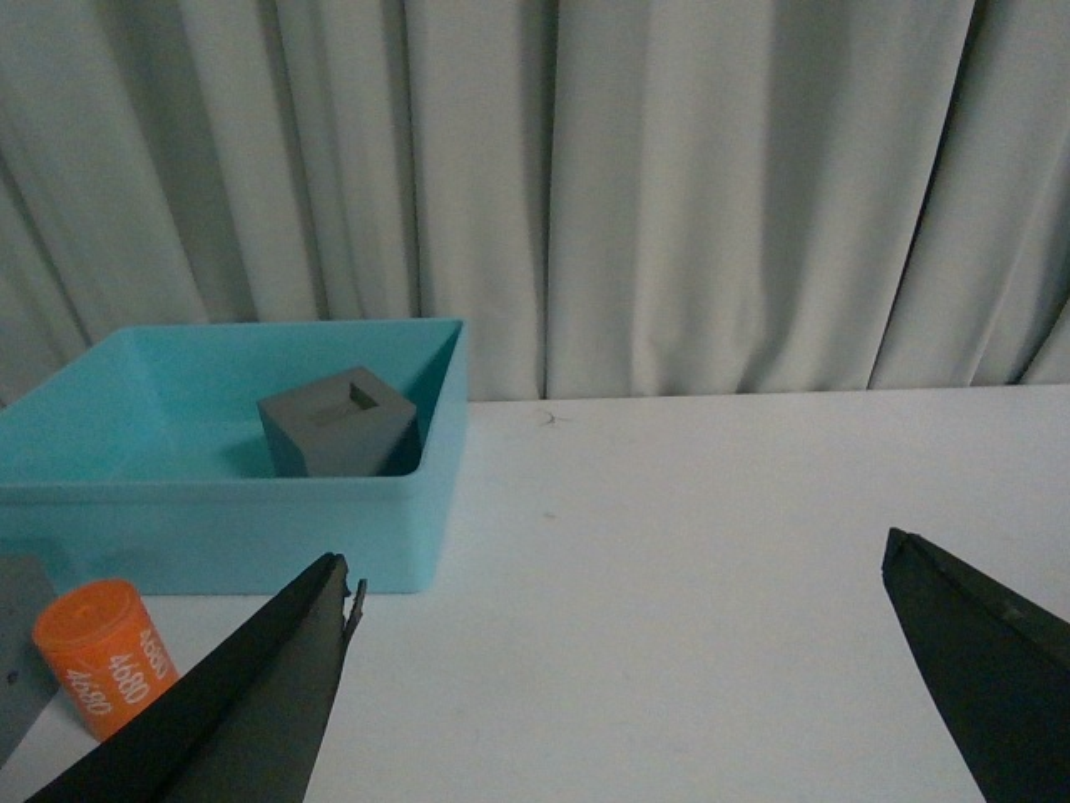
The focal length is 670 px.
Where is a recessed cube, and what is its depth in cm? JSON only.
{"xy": [343, 425], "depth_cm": 47.9}
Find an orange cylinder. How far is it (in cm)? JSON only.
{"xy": [97, 639], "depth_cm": 32.5}
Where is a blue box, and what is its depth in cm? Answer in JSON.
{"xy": [188, 460], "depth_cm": 59.6}
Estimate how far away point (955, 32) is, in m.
0.500
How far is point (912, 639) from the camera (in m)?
0.095
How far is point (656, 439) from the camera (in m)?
0.608
